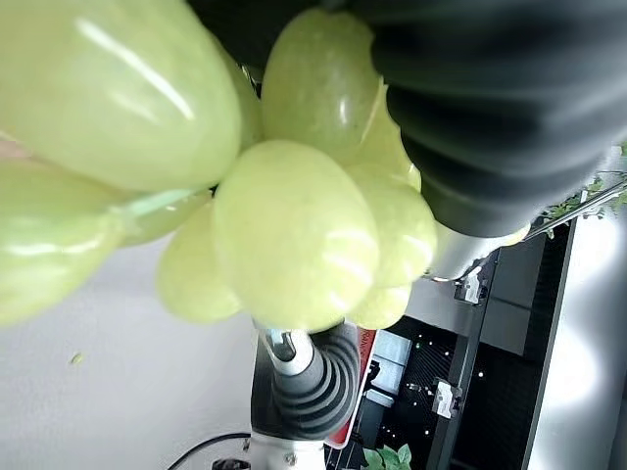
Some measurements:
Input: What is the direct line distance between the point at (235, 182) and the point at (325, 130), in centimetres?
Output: Straight line: 2.4 cm.
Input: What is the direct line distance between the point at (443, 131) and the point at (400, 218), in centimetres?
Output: Straight line: 2.1 cm.
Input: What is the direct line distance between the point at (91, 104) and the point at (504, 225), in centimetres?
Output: Straight line: 8.7 cm.
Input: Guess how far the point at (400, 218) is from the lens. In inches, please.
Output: It's about 2.9 in away.
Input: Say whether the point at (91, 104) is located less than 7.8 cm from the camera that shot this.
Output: Yep
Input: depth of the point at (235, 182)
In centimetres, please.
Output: The point at (235, 182) sits about 6.2 cm away.
